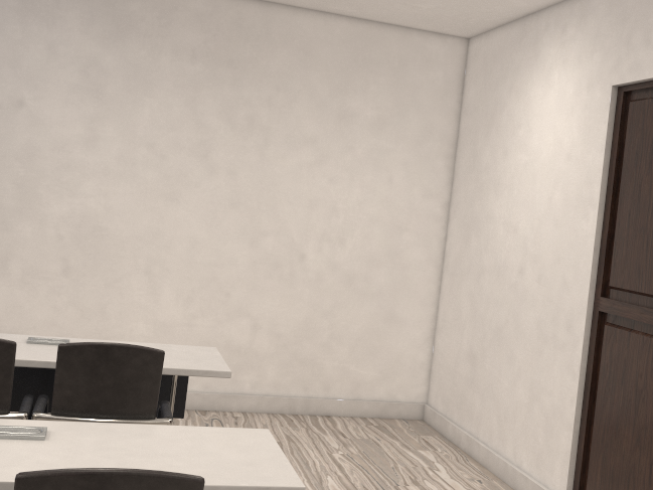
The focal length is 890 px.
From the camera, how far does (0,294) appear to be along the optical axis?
20.0 ft

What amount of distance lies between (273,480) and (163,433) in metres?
0.50

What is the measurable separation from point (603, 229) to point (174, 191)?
3020 mm

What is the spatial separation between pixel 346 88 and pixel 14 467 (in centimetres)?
463

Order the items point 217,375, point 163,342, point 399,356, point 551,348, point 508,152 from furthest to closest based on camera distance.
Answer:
point 399,356 → point 163,342 → point 508,152 → point 551,348 → point 217,375

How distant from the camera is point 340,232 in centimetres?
659

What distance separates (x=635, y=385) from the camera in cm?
427

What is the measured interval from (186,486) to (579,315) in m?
3.27

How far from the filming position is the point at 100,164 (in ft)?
20.2

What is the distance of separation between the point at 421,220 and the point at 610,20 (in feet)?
7.92

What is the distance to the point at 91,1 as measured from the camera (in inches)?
239

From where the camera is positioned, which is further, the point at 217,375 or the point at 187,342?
the point at 187,342

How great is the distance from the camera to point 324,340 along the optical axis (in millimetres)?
6615

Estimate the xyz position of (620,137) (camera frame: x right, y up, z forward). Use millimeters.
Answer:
(1553, 568, 4599)

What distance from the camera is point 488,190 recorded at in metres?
6.09

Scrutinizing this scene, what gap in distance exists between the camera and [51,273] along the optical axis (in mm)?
6149

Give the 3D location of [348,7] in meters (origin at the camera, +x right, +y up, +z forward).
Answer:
(0.15, 1.67, 6.20)

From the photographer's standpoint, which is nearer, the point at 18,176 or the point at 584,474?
the point at 584,474

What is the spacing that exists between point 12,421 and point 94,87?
3790 mm

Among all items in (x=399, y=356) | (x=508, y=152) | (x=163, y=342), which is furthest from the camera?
(x=399, y=356)

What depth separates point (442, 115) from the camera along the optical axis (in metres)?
6.71

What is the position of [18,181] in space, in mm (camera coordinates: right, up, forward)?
(-2028, 424, 6058)

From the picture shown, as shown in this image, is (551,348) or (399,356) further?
(399,356)
